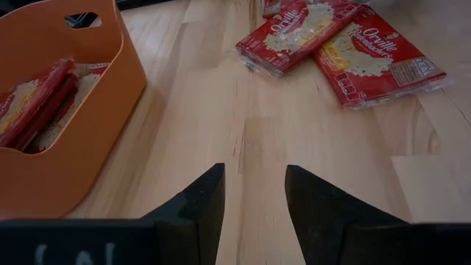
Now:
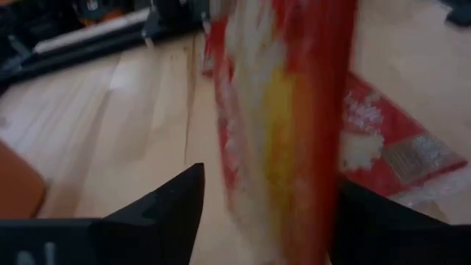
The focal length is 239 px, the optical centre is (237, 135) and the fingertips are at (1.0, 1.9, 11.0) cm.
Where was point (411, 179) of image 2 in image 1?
[405, 83]
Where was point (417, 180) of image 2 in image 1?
[409, 84]
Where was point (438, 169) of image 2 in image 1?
[424, 78]
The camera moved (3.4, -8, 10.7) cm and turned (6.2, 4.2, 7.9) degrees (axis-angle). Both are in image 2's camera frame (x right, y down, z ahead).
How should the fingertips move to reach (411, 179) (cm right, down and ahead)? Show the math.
Match in image 1: (405, 83)
Lens distortion: small
Without the rotation = (405, 83) rotated by (-6.2, -4.2, -7.9) degrees = (371, 91)
Disparity in y = 91 − 179 = -88 px
Pixels from centre = 91 − 135 = -44 px
Depth = (focal length × move down − pixels from centre × move ahead) / disparity = (239 × (-8) − (-44) × 10.7) / (-88) = (-1912 − (-470.8)) / (-88) = -1441.2 / (-88) = 16.4 cm
Right of the camera ≈ 12.1 cm
Down from the camera ≈ 3.1 cm
From the fingertips = (right, down, depth) − fingertips = (12.1, 3.1, 16.4) − (1.0, 1.9, 11.0) = (11.1, 1.2, 5.4) cm
Between the fingers? no
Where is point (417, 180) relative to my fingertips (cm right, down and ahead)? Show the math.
Match in image 1: (409, 84)
Lens distortion: small
Without the rotation = (409, 84) rotated by (-6.2, -4.2, -7.9) degrees = (374, 92)
Disparity in y = 92 − 180 = -88 px
Pixels from centre = 92 − 135 = -43 px
Depth = (focal length × move down − pixels from centre × move ahead) / disparity = (239 × (-8) − (-43) × 10.7) / (-88) = (-1912 − (-460.1)) / (-88) = -1451.9 / (-88) = 16.5 cm
Right of the camera ≈ 12.6 cm
Down from the camera ≈ 3.2 cm
From the fingertips = (right, down, depth) − fingertips = (12.6, 3.2, 16.5) − (1.0, 1.9, 11.0) = (11.6, 1.3, 5.5) cm
Between the fingers? no
